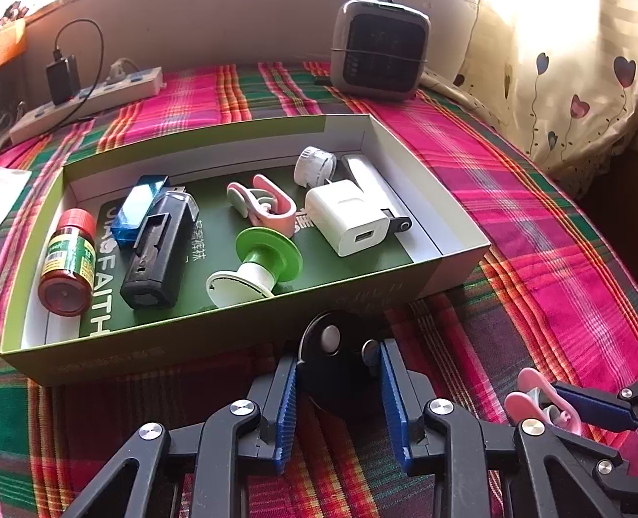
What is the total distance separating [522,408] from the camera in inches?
4.19

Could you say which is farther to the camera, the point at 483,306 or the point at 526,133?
the point at 526,133

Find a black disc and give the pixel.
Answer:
(334, 354)

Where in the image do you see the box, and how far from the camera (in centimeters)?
(454,234), 16.6 centimeters

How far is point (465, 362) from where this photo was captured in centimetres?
13.5

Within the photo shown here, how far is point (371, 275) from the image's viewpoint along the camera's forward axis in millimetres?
118

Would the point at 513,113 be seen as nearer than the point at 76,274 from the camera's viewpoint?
No

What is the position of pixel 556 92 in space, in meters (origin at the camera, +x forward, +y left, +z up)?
(0.373, -0.423, 0.310)

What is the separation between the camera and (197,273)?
5.99 inches

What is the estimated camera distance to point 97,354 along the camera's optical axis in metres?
0.093

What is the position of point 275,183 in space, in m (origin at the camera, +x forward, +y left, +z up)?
(0.208, 0.031, 0.053)

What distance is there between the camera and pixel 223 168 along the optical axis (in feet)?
0.690

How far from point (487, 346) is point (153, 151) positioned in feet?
0.794

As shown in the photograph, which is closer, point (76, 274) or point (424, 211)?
point (76, 274)

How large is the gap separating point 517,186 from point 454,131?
11.0 centimetres

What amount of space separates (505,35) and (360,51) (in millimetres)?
361

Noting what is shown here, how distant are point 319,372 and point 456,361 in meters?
0.075

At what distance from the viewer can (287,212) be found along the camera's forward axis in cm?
17.0

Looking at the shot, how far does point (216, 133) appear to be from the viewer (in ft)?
0.638
